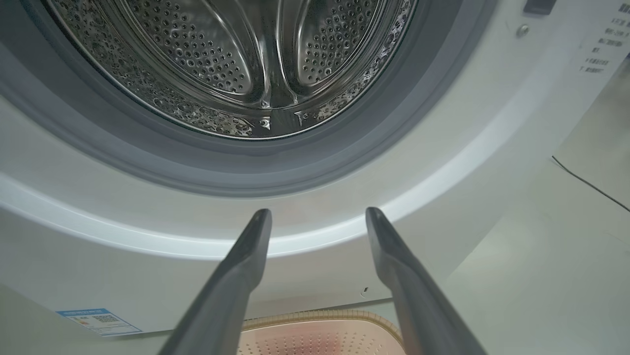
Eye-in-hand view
range delta pixel (x=533, y=326) minus pixel (x=76, y=176) (cm) ... 22.3
pixel (x=190, y=145) z distance from camera (cm) ... 21.0
pixel (x=582, y=56) depth (cm) ... 15.6
pixel (x=417, y=53) distance from viewpoint (cm) ... 17.4
range to pixel (x=567, y=109) (cm) ... 18.7
straight-line distance pixel (x=532, y=320) to pixel (x=582, y=56) (cm) ... 47.4
distance from camera to pixel (x=532, y=320) (cm) ... 41.8
